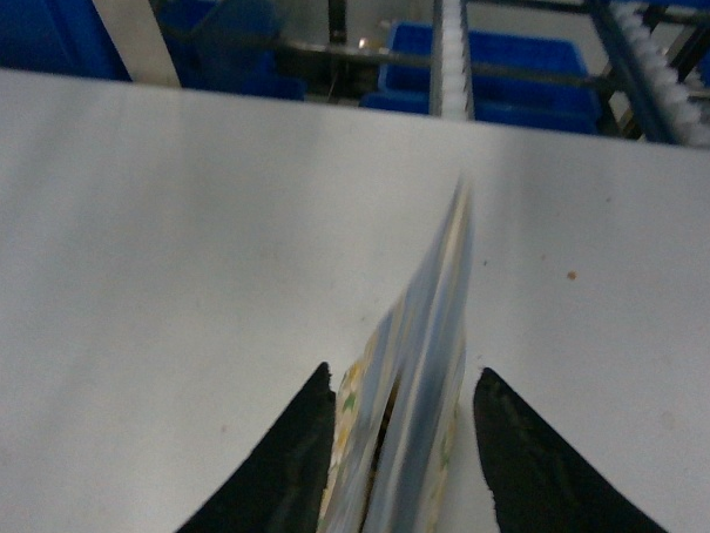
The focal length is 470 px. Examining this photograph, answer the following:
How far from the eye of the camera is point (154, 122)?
311 millimetres

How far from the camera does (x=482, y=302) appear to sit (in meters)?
0.247

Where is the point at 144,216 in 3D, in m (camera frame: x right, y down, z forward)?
(-0.122, -0.029, 0.276)

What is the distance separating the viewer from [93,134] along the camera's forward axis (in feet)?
1.006

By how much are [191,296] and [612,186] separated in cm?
25.5

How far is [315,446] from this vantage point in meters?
0.076

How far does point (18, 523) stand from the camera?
0.200 m

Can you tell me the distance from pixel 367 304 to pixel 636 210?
17.2cm

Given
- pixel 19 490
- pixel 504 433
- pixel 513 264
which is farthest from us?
pixel 513 264

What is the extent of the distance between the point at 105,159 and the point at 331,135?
0.142 meters

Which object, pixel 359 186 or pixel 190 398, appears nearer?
pixel 190 398

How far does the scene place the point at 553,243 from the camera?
0.871 ft

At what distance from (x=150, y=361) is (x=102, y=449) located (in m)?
0.043

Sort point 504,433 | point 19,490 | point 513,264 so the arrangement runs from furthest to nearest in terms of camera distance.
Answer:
point 513,264 > point 19,490 > point 504,433

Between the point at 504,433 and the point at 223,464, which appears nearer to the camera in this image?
the point at 504,433

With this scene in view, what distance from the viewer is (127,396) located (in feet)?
0.740

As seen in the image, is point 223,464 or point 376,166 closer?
point 223,464

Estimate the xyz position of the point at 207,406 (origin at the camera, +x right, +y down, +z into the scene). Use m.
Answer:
(-0.069, 0.066, 0.223)

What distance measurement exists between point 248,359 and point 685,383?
21.4cm

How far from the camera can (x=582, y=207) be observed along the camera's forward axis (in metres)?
0.278

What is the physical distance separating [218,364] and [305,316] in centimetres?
4.9

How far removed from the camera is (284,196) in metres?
0.282

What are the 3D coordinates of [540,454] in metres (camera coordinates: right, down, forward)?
(0.029, 0.030, 0.073)
